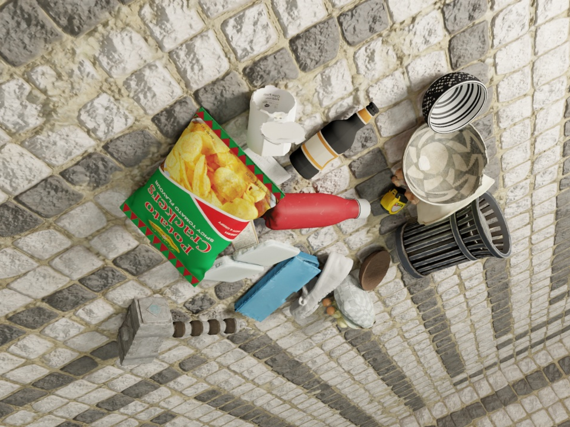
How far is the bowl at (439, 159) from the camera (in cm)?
111.1
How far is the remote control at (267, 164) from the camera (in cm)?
101.0
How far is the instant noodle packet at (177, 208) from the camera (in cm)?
91.6
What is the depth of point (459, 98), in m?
0.978
